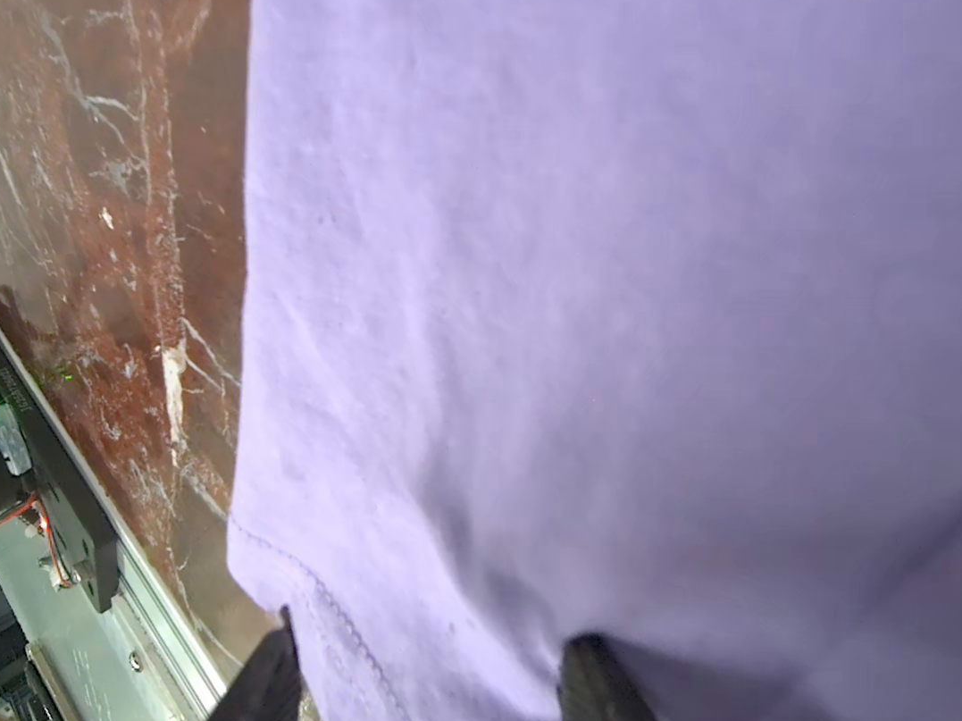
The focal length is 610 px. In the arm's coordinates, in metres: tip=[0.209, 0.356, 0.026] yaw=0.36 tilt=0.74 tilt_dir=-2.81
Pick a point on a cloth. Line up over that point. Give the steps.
Cloth: at (776, 304)
Spot straight below the gripper: (490, 580)
Gap right in the picture ≈ 0.032 m
Gap up in the picture ≈ 0.060 m
Picture right, in the arm's axes = (cos(yaw), sin(yaw)) = (cos(0.36), sin(0.36)) = (0.936, 0.352)
Picture up, in the arm's axes = (-sin(yaw), cos(yaw)) = (-0.352, 0.936)
Move = gap right × picture right + gap up × picture up = 0.032 × (0.936, 0.352) + 0.060 × (-0.352, 0.936) = (0.009, 0.067) m
Goal = tip + move = (0.209, 0.356) + (0.009, 0.067) = (0.218, 0.423) m
Distance to move = √(0.009² + 0.067²) = 0.068 m
Already lined up (within 0.02 m)? 0.068 ≥ 0.02, so no
